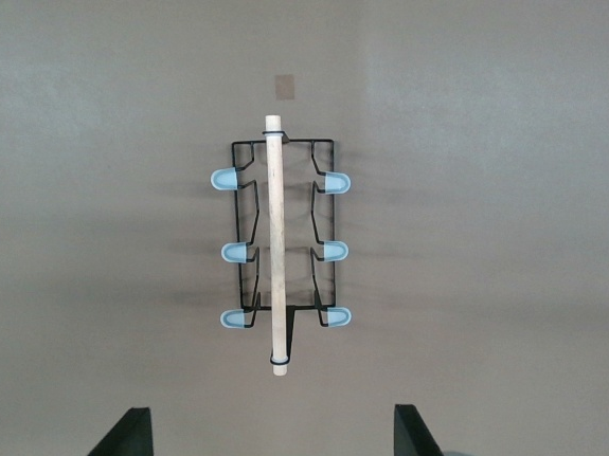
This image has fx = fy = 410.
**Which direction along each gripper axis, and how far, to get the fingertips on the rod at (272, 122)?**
1.6 centimeters to the left, 16.8 centimeters up and 22.8 centimeters forward

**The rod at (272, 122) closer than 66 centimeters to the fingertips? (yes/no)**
Yes

